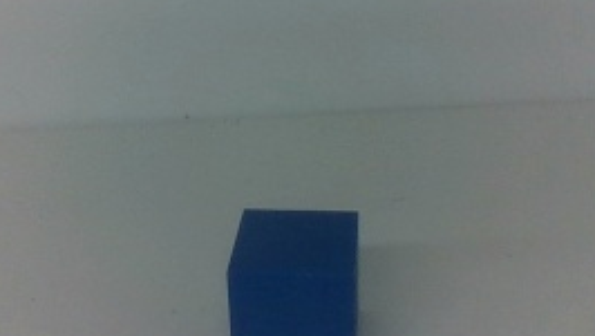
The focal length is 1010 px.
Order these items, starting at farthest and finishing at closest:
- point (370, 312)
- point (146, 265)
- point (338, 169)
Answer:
point (338, 169) → point (146, 265) → point (370, 312)

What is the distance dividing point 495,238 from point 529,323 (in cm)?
6.8

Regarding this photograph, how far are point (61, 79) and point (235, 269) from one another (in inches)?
10.71

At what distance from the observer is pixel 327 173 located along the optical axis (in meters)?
0.57

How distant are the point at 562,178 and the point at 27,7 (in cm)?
32.4

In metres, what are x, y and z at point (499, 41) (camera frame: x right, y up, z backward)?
(0.124, 0.078, -0.624)

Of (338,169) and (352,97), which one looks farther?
(352,97)

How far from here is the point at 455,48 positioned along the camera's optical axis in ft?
2.05

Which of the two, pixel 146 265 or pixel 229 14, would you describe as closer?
pixel 146 265

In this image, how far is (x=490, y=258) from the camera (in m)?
0.49

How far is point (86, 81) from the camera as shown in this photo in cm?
62.3

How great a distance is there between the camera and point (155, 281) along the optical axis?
0.48 meters

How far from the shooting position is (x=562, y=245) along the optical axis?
1.640 feet

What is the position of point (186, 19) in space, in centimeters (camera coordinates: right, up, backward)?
(-6.7, 9.0, -60.7)

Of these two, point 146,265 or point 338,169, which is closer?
point 146,265

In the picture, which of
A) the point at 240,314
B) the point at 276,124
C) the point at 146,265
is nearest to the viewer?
the point at 240,314

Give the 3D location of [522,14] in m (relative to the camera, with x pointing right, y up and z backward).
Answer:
(0.136, 0.093, -0.617)

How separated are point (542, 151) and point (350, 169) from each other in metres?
0.11

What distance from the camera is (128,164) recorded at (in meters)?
0.59

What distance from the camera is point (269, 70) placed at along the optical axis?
0.63 metres

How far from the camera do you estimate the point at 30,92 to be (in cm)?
62.6

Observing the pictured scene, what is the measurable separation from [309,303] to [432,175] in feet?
0.61

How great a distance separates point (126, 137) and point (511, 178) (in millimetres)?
231
